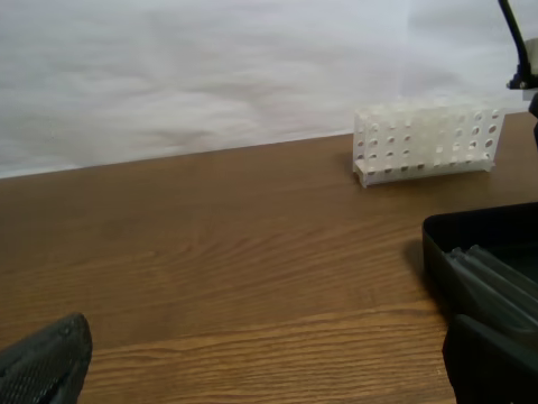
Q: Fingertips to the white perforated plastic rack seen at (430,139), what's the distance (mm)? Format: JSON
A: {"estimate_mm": 428}
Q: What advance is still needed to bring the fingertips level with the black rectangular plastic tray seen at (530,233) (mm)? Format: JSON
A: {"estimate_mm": 236}
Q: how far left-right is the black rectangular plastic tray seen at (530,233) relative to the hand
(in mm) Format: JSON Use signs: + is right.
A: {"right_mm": 251}
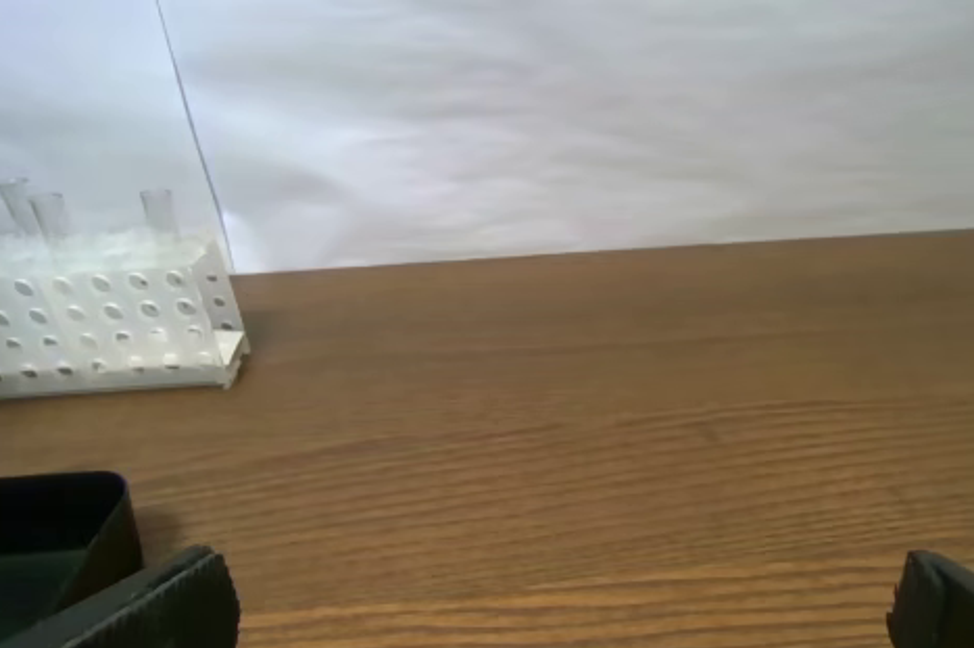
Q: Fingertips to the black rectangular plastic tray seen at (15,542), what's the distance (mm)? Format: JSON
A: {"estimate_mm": 351}
